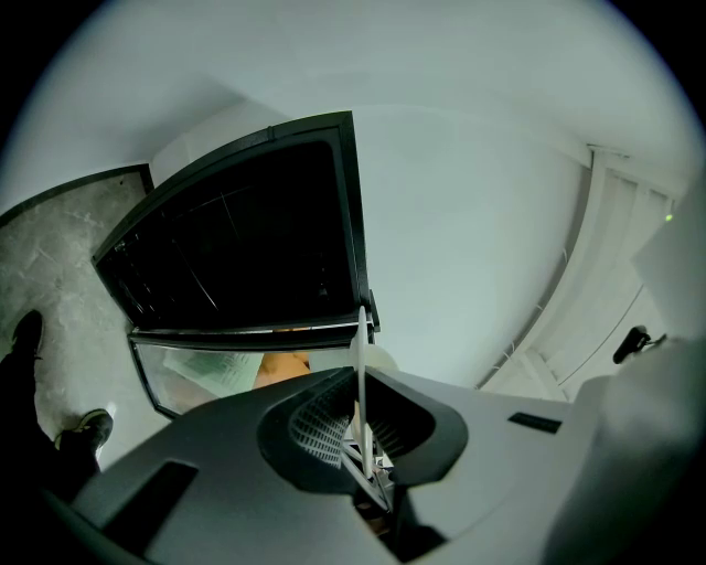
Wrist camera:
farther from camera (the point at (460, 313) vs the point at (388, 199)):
point at (460, 313)
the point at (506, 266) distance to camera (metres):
0.910
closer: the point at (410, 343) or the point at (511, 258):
point at (511, 258)
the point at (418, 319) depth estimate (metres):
1.132
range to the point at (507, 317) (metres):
1.183
